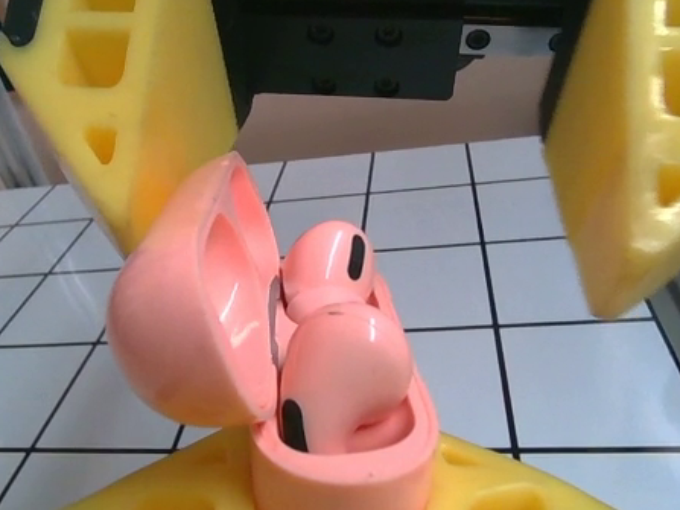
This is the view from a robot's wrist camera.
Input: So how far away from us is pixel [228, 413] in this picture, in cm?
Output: 6.2
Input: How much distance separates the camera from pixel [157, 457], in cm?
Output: 36.2
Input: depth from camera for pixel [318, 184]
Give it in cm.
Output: 62.2
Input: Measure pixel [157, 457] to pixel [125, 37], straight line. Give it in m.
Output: 0.324
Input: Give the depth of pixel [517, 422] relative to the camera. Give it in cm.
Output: 34.4
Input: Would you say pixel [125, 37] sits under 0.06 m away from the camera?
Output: no
